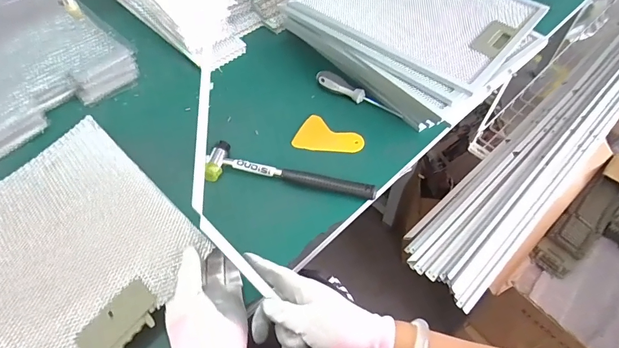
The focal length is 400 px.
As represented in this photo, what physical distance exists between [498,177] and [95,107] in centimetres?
72.9

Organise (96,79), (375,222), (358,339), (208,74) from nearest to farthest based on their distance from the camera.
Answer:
(358,339) → (208,74) → (96,79) → (375,222)

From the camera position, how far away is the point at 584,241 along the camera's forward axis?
945mm

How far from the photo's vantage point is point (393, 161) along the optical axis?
594 millimetres

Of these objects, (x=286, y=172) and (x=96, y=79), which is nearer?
(x=286, y=172)

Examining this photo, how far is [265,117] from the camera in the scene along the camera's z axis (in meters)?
0.641

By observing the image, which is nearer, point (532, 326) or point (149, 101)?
point (149, 101)

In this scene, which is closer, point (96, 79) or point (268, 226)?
point (268, 226)

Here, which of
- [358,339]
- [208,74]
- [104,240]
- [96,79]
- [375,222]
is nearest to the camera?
[358,339]

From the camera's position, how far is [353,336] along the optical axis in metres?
0.394

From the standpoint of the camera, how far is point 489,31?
23.80 inches

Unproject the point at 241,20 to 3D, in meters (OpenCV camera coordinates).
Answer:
(-0.126, -0.285, 0.739)

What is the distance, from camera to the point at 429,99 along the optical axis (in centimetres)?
55.6

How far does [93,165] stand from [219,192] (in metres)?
0.172

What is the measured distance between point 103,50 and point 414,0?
52.7cm

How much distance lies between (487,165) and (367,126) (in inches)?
12.44

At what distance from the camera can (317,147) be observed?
60.8cm

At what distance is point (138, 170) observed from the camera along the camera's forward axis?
52.3 centimetres

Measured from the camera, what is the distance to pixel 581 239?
943mm

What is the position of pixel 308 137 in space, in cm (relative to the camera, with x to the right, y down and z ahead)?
(-0.1, -5.6, 61.6)

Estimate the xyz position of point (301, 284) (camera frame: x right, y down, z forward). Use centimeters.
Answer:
(-0.9, 11.7, 42.1)

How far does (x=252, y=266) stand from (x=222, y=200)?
0.150m

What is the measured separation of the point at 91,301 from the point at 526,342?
2.728 ft
